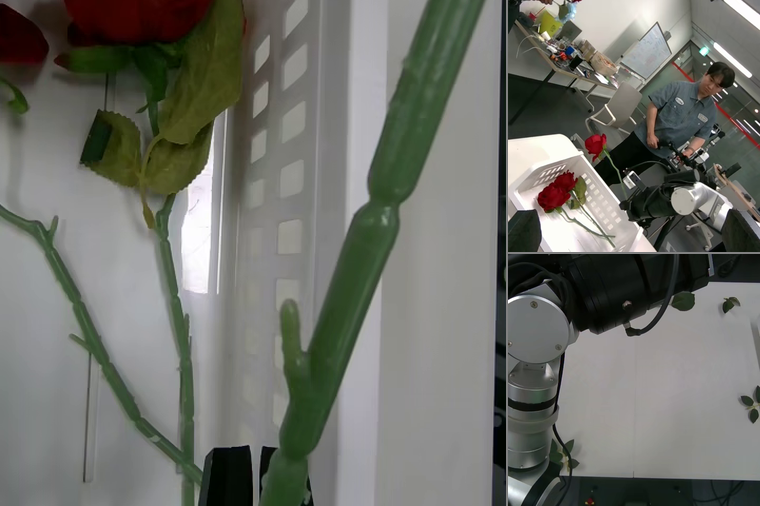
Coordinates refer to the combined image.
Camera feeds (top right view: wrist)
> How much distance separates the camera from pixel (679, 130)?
1.599 m
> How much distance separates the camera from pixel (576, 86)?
3.831 m
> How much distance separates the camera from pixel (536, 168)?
0.580 m
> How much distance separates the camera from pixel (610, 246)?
0.728 m
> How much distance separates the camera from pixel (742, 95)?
5.396 m
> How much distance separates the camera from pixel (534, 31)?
2.014 m
